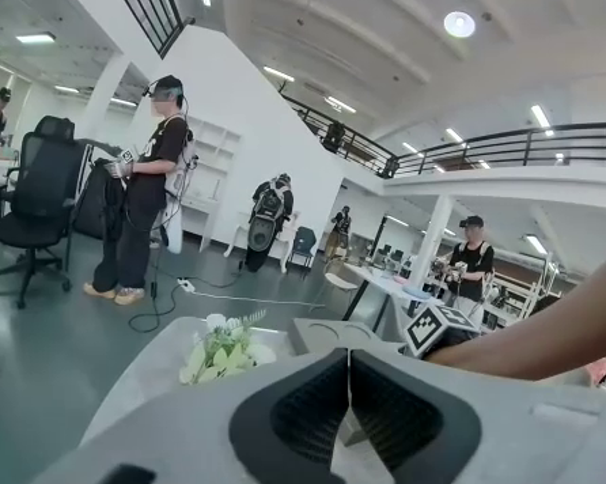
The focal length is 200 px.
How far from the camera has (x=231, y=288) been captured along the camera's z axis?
2315 mm

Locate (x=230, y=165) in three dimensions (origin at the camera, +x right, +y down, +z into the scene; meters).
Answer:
(-1.220, -1.250, 3.296)

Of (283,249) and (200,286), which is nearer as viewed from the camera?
(200,286)

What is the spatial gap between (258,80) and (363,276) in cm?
367.2

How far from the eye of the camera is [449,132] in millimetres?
5310

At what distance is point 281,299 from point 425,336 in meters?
2.32

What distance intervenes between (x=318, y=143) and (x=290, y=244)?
1920 mm

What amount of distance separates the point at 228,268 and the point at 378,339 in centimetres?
263.4

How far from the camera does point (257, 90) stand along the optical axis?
3130 mm

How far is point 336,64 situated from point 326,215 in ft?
17.87

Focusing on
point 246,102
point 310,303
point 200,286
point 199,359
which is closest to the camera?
point 199,359

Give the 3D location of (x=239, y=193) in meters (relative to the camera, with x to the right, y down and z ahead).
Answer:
(-1.082, -0.812, 3.475)

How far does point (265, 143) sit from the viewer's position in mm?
3376

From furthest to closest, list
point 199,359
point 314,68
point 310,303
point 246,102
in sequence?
1. point 314,68
2. point 246,102
3. point 310,303
4. point 199,359

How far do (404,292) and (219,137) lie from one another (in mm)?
3477

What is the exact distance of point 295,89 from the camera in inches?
278.70

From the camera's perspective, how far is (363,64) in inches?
195.55

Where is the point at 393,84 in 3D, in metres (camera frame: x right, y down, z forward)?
(2.652, -5.136, 5.231)

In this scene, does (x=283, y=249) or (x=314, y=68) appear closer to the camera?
(x=283, y=249)

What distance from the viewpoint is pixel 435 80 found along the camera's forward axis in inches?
166.35

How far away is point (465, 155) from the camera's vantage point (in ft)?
10.65

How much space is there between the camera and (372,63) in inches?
187.22

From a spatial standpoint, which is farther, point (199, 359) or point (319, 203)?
point (319, 203)
